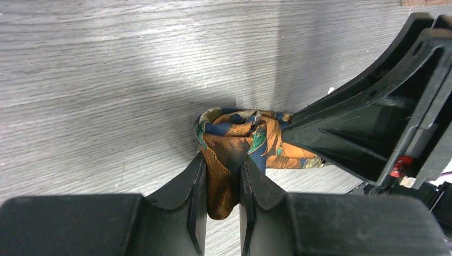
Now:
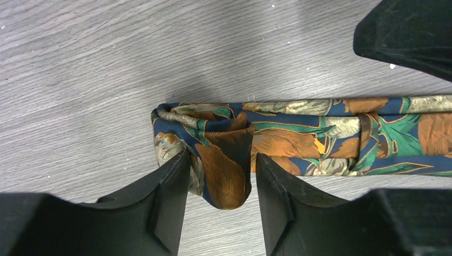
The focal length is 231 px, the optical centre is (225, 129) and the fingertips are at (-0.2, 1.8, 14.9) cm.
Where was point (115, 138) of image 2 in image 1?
[112, 149]
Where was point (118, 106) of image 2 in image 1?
[126, 110]
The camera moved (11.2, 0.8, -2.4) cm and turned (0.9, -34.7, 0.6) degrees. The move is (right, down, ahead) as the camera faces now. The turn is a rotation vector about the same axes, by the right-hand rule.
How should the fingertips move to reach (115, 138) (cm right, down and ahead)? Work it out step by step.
Same point in image 1: (112, 149)
Lens distortion: small
Corrected for the turn = (112, 149) rotated by (-0.9, 34.7, -0.6) degrees = (260, 151)
Parallax in x = 260 − 115 = 145 px
Pixels from centre = 260 − 225 = 35 px
Depth = (focal length × move right − pixels from centre × move ahead) ÷ parallax = (231 × 11.2 − 35 × (-2.4)) ÷ 145 = (2587.2 − (-84)) ÷ 145 = 2671.2 ÷ 145 = 18.4 cm
Right of the camera ≈ -8.9 cm
Down from the camera ≈ 0.8 cm
Offset = (right, down, depth) − fingertips = (-8.9, 0.8, 18.4) − (-0.2, 1.8, 14.9) = (-8.7, -1.0, 3.5) cm
Between the fingers? no
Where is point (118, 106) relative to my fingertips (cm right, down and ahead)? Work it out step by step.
Same point in image 1: (126, 110)
Lens distortion: small
Corrected for the turn = (126, 110) rotated by (-0.9, 34.7, -0.6) degrees = (272, 115)
Parallax in x = 272 − 118 = 154 px
Pixels from centre = 272 − 225 = 47 px
Depth = (focal length × move right − pixels from centre × move ahead) ÷ parallax = (231 × 11.2 − 47 × (-2.4)) ÷ 154 = (2587.2 − (-112.8)) ÷ 154 = 2700 ÷ 154 = 17.5 cm
Right of the camera = (x − centre x) × depth ÷ focal length = (118 − 225) × 17.5 ÷ 231 = -8.1 cm
Down from the camera = (y − centre y) × depth ÷ focal length = (106 − 129) × 17.5 ÷ 231 = -1.7 cm
Offset = (right, down, depth) − fingertips = (-8.1, -1.7, 17.5) − (-0.2, 1.8, 14.9) = (-7.9, -3.5, 2.6) cm
Between the fingers? no
